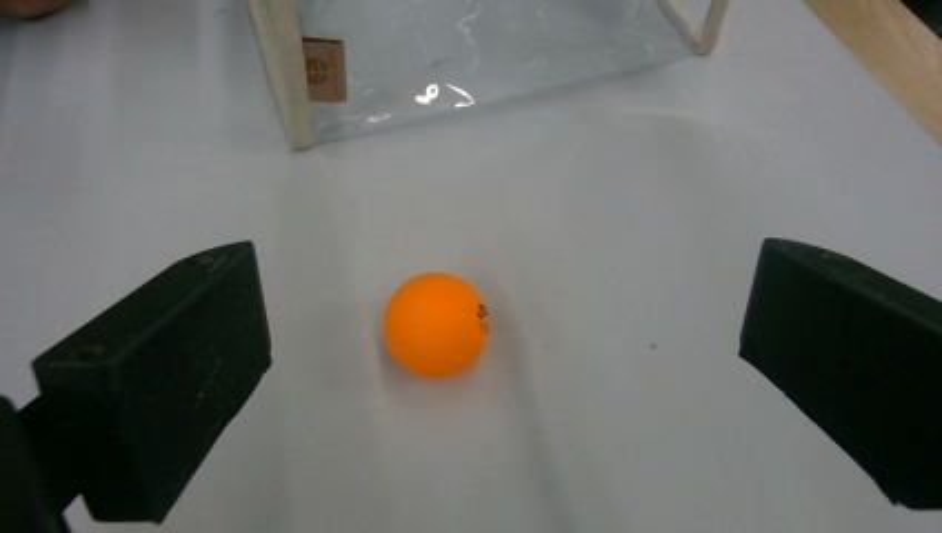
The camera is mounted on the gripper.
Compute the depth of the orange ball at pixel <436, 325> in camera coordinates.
Roughly 169 millimeters.
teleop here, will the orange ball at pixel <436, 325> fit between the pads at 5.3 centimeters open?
Yes.
